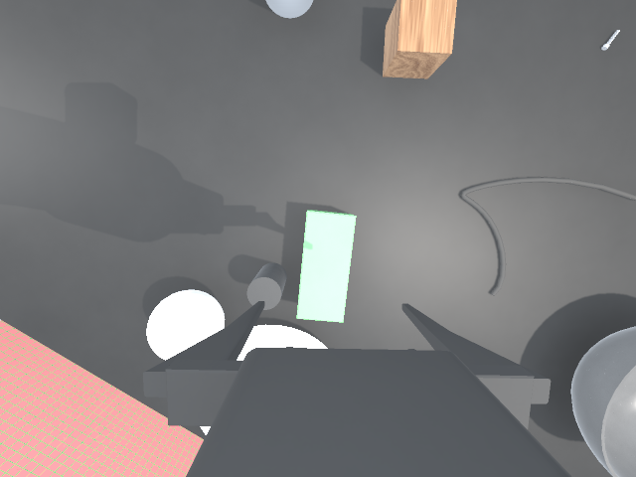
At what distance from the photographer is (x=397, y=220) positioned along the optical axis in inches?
10.98

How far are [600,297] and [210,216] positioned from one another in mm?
442

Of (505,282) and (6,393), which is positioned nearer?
(505,282)

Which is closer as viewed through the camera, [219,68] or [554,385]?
[219,68]

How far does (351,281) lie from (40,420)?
1.878ft

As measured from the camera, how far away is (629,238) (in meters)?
0.29

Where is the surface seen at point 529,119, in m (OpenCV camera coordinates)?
(0.216, -0.121, 0.268)

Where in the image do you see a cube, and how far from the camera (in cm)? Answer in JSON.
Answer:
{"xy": [418, 38], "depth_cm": 21.3}

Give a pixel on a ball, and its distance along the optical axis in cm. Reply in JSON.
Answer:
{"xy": [183, 322], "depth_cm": 22.4}

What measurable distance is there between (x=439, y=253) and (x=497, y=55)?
0.20 metres

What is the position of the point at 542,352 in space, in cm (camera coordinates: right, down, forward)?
(26.0, 13.2, 30.6)

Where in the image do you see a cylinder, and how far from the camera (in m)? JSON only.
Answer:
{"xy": [267, 285], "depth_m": 0.229}

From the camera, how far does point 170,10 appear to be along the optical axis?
0.804 feet

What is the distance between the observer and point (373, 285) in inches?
11.34

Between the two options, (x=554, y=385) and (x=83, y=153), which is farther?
(x=554, y=385)

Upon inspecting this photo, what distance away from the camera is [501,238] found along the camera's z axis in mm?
280

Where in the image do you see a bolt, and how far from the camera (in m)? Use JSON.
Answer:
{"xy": [610, 40], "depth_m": 0.257}

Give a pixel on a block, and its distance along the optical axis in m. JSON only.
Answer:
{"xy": [325, 265], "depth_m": 0.242}

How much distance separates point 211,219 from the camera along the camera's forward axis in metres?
0.27

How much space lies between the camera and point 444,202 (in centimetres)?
27.8

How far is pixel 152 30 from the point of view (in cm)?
24.7

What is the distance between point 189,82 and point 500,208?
341 mm
